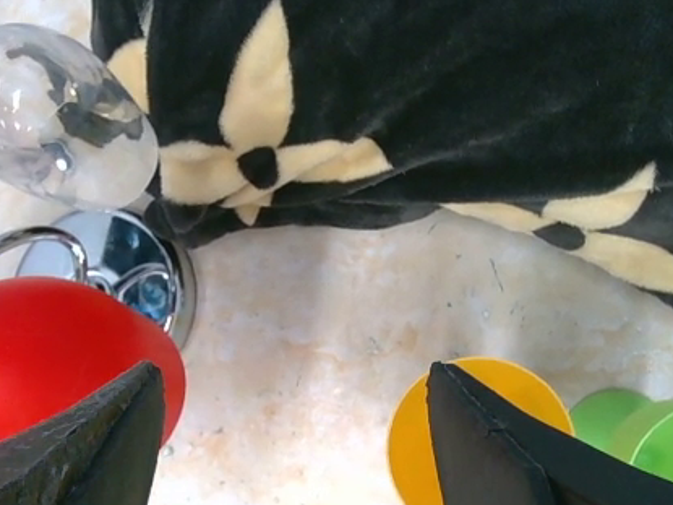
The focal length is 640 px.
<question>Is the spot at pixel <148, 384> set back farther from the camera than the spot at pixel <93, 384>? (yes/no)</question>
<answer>no</answer>
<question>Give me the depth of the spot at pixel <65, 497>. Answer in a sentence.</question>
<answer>The camera is separated from the spot at pixel <65, 497> by 3.3 inches.</answer>
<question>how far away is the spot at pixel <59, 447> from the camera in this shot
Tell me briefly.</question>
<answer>The spot at pixel <59, 447> sits 3.5 inches from the camera.</answer>
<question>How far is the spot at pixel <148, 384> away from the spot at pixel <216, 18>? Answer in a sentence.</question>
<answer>As the crow flies, the spot at pixel <148, 384> to the spot at pixel <216, 18> is 9.8 inches.</answer>
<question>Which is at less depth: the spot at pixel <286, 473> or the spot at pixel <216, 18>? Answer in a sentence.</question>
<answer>Between the spot at pixel <286, 473> and the spot at pixel <216, 18>, the one more in the foreground is the spot at pixel <216, 18>.</answer>
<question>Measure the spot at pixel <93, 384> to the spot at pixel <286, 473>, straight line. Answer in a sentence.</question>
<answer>The vector from the spot at pixel <93, 384> to the spot at pixel <286, 473> has a length of 10.1 inches.</answer>
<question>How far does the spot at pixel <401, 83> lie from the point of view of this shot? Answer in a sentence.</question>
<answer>Relative to the camera, the spot at pixel <401, 83> sits at a depth of 12.8 inches.</answer>
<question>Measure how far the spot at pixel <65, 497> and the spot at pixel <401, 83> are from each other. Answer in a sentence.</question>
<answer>distance from the spot at pixel <65, 497> to the spot at pixel <401, 83> is roughly 10.9 inches</answer>
